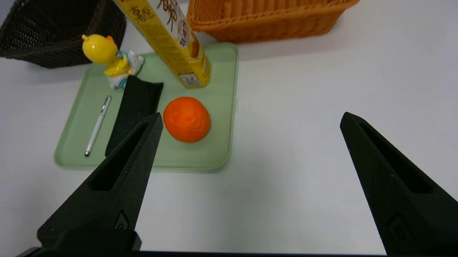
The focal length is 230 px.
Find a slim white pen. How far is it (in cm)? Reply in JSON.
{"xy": [108, 97], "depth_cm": 50.2}
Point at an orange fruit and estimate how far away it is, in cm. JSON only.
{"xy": [186, 117], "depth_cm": 35.2}
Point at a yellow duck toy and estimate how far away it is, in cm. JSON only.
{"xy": [123, 63], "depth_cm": 46.9}
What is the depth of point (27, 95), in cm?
59.1
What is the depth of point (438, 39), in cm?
37.3
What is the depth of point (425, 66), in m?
0.361
